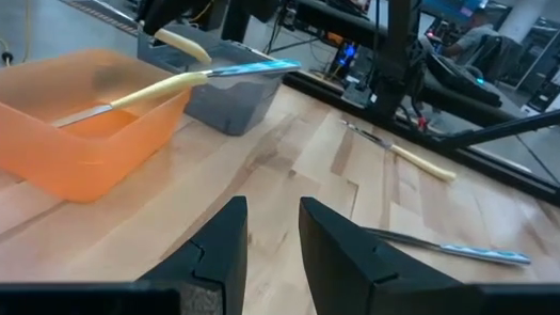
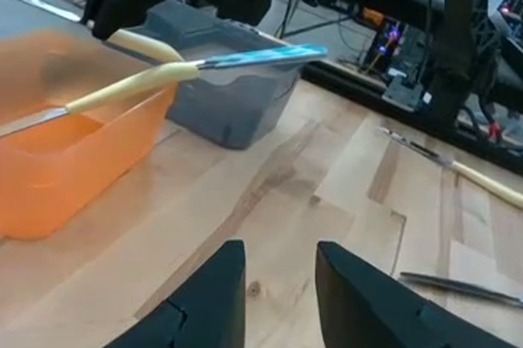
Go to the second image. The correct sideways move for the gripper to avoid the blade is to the right.
